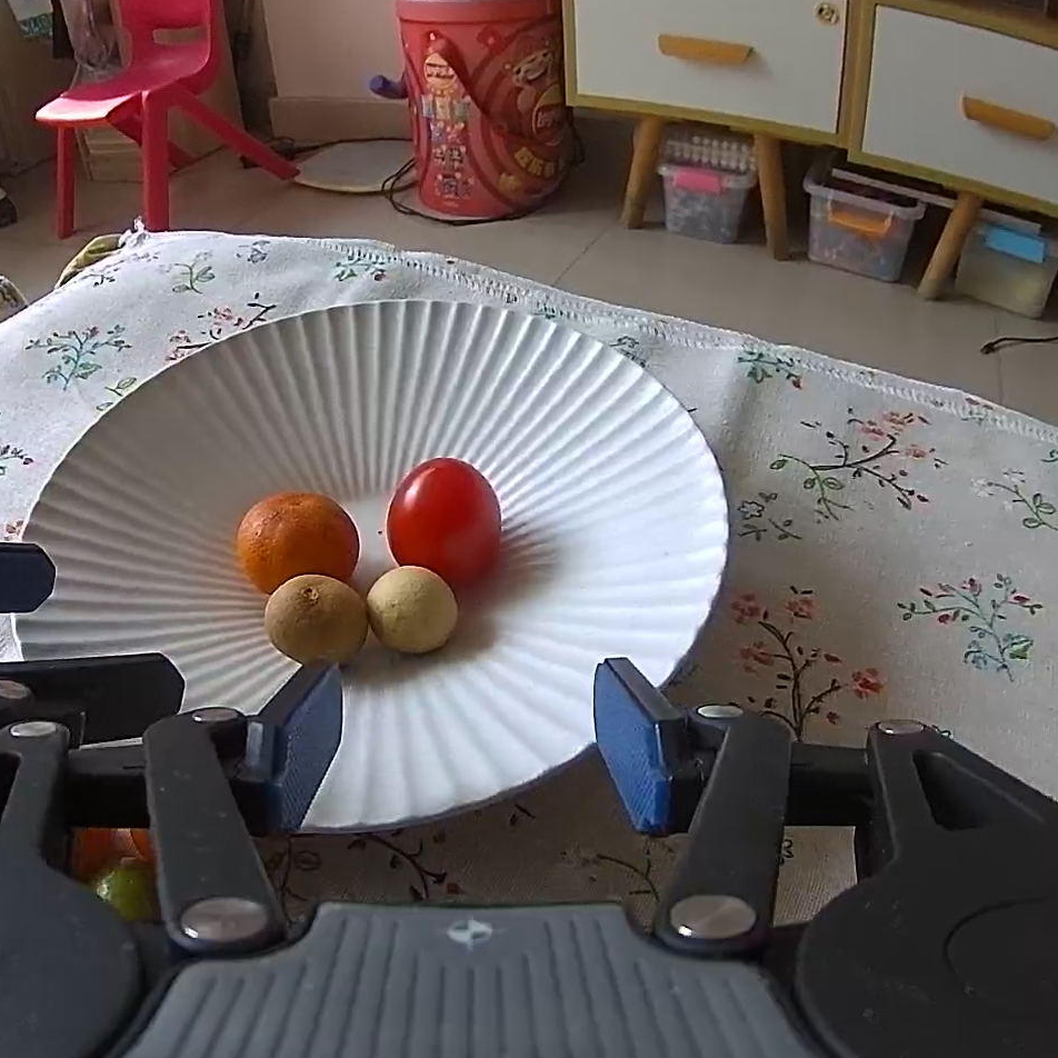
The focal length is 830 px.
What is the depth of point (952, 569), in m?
0.249
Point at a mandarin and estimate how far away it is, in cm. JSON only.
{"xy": [297, 541], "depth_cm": 23.1}
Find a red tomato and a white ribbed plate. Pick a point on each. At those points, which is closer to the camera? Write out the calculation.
Red tomato: at (443, 519), depth ≈ 23.3 cm
White ribbed plate: at (586, 441), depth ≈ 26.4 cm
Comparison: 23.3 < 26.4
Closer: red tomato
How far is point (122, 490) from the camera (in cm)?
25.7
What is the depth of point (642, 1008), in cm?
4.6
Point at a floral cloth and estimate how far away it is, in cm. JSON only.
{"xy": [1030, 619], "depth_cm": 22.9}
